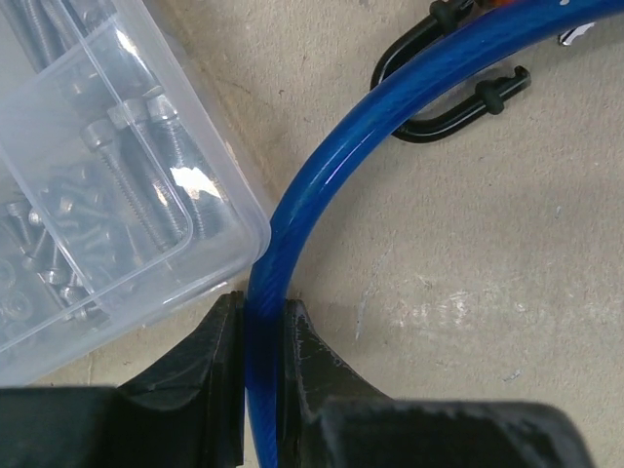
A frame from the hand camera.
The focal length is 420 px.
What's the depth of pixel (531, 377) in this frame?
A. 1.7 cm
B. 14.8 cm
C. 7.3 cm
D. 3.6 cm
B
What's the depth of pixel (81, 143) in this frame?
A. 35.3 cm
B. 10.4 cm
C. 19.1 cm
B
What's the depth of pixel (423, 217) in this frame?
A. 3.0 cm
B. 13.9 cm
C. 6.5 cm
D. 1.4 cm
B
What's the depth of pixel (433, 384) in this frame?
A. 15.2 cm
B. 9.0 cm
A
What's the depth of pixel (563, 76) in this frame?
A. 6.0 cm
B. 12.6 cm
B
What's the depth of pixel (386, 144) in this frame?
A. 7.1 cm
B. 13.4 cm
B
